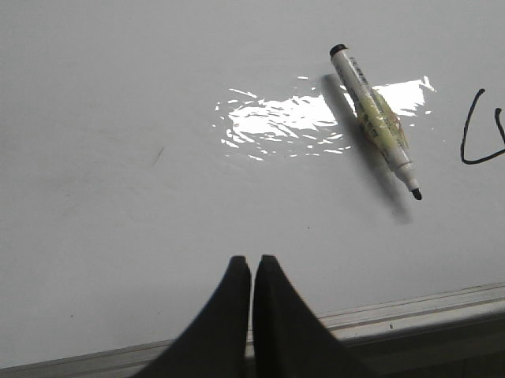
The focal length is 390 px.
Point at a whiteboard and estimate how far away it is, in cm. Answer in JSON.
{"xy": [177, 138], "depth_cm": 26.2}
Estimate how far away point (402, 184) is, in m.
0.269
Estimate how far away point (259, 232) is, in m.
0.244
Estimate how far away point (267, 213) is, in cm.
24.8
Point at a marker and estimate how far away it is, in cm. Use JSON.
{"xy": [381, 126], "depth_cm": 26.8}
